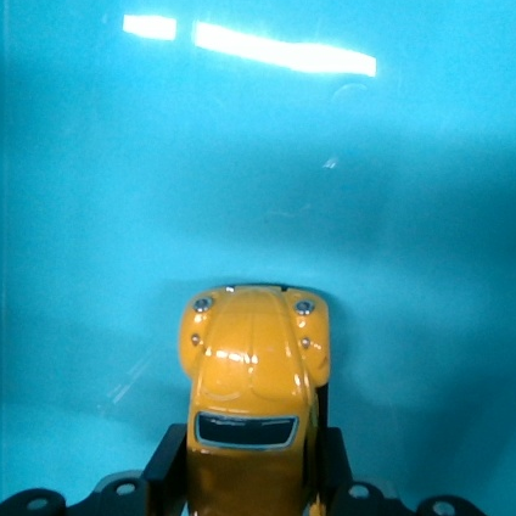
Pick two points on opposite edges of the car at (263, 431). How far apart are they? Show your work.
Real size ≈ 3.7 cm
Edge pixels: (188, 431), (317, 431)
Size in pixels = 317 − 188 = 129 px
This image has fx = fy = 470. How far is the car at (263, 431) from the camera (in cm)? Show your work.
Distance from the camera = focal length × real size / size in pixels = 470 × 3.7 / 129 = 13.5 cm
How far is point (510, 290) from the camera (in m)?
0.153
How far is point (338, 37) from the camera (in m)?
0.136
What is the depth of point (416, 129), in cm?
14.1
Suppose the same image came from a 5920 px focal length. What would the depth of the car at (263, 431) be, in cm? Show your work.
Distance from the camera = focal length × real size / size in pixels = 5920 × 3.7 / 129 = 169.8 cm
